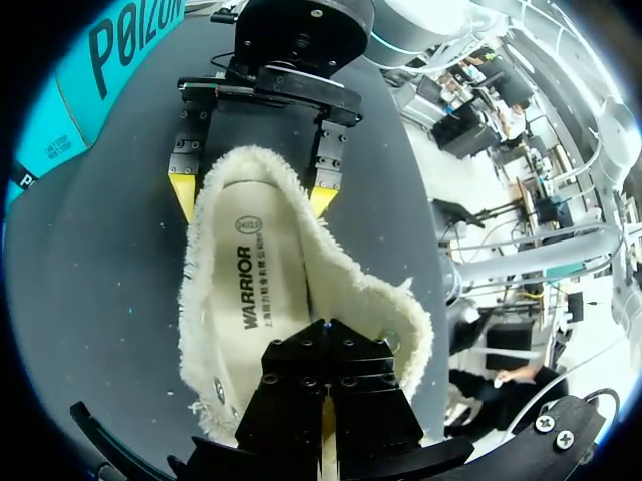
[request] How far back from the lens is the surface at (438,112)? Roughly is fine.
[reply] 56 inches
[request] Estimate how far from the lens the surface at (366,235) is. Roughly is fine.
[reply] 8 inches
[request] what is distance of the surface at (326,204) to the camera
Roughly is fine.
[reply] 6 inches
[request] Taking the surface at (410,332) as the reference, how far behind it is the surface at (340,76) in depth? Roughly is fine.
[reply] 7 inches
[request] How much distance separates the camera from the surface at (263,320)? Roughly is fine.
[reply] 4 inches
